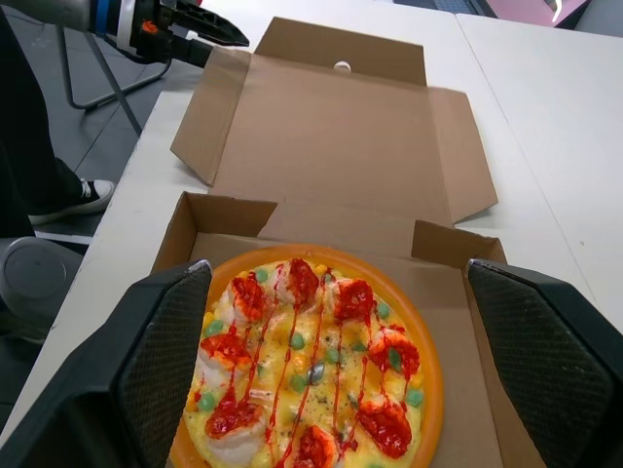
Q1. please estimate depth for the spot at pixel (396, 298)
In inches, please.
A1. 10.5 in

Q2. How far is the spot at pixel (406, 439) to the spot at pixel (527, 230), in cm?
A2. 24.0 cm

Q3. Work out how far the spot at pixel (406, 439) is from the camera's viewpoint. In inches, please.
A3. 8.2 in

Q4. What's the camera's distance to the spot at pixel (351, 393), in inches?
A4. 8.9 in

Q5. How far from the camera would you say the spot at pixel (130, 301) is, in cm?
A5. 7.2 cm

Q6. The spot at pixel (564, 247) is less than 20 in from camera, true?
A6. Yes

